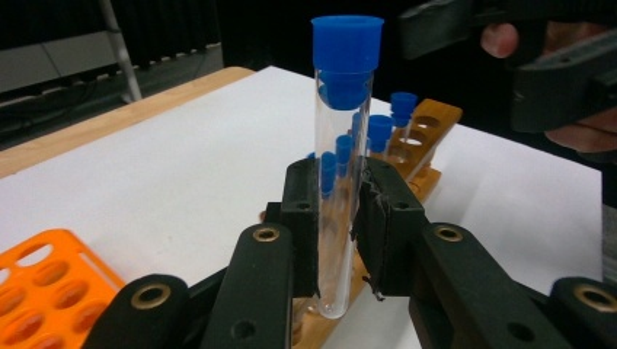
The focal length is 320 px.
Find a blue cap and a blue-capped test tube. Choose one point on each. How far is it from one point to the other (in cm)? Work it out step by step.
Blue cap: pixel (380, 121), depth ≈ 19.0 cm
Blue-capped test tube: pixel (345, 34), depth ≈ 5.9 cm
Gap in the image plane ≈ 3.7 cm
Depth gap = 19.0 − 5.9 = 13.1 cm
Distance = √(gap in the image plane² + depth gap²) = √(3.7² + 13.1²) = 13.6 cm
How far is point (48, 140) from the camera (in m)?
0.408
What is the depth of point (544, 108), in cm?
9.8
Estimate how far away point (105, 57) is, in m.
1.552
